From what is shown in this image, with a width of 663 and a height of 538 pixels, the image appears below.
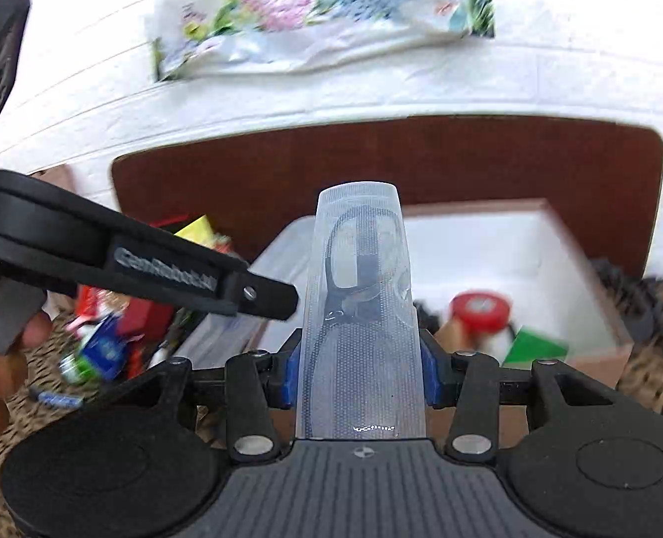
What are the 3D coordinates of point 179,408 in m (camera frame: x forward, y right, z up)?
(0.071, -0.033, -0.030)

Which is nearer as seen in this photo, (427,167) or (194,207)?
(427,167)

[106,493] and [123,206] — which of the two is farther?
[123,206]

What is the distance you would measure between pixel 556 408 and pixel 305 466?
51 millimetres

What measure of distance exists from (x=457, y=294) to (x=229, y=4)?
475mm

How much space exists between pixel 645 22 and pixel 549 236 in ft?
1.189

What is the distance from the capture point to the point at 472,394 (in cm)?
7.4

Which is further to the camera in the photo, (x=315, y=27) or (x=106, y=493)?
(x=315, y=27)

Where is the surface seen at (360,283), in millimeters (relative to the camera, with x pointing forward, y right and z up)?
(138, 11, -6)

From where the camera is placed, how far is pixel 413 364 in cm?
11.0

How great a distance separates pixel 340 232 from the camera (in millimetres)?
161

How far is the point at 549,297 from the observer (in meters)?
0.393

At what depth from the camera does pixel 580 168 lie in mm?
388

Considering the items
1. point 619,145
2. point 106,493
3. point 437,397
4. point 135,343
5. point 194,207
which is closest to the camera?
point 106,493

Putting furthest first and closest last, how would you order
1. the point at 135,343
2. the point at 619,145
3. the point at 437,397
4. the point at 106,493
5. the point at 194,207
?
the point at 194,207
the point at 135,343
the point at 619,145
the point at 437,397
the point at 106,493

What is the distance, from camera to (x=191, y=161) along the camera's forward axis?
0.511m

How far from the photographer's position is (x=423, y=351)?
0.112 meters

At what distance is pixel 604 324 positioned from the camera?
247mm

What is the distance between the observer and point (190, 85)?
1.546 ft

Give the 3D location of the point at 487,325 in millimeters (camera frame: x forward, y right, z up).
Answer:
(400, 178, -67)

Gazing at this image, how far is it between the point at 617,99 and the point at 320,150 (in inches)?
16.77

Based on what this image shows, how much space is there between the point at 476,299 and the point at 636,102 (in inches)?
14.77

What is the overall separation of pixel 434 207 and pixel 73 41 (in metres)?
0.683
